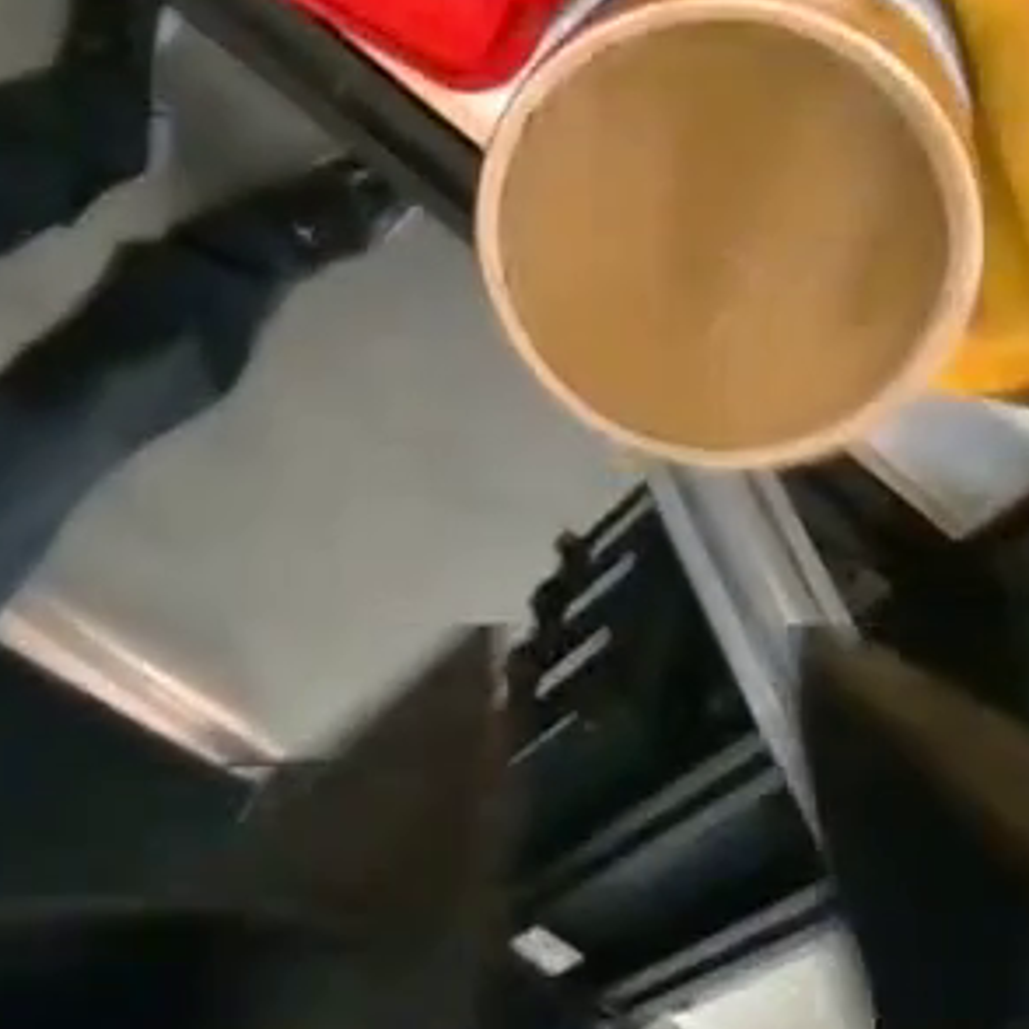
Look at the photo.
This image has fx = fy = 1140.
**Report the depth value at the tan lid. Roughly is fine.**
~5 in.

